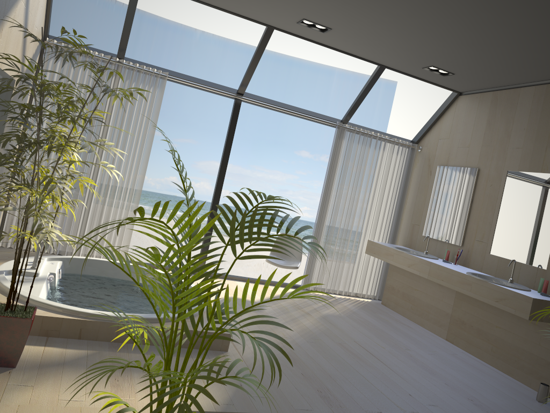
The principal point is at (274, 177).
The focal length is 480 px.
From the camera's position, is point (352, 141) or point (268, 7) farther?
point (352, 141)

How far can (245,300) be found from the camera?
65.5 inches

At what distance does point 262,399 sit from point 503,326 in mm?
2728

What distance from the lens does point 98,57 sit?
188 inches

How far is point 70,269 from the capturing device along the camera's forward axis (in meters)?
4.27

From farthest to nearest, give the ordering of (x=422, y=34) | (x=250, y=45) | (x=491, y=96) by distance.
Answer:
(x=250, y=45) > (x=491, y=96) > (x=422, y=34)

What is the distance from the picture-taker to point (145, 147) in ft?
16.5

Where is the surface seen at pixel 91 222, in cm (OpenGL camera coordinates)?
(-188, -46, -486)

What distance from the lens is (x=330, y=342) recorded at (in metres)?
4.00

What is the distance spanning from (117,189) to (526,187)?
4085 millimetres

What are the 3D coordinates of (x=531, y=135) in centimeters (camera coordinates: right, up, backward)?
(251, 42, -466)

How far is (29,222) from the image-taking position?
4672 millimetres

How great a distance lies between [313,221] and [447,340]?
444 inches

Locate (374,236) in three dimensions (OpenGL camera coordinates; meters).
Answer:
(1.26, -0.75, -6.04)

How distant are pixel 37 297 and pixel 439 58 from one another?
159 inches

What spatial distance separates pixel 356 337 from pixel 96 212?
9.37 feet

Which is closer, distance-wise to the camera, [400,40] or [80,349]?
[80,349]

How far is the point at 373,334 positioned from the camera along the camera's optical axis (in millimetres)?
4563

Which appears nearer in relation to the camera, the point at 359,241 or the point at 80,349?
the point at 80,349

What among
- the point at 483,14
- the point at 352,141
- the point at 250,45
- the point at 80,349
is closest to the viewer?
the point at 80,349

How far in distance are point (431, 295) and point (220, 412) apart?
3481 millimetres

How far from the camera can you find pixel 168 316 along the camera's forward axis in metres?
1.57

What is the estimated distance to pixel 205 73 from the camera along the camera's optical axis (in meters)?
15.5
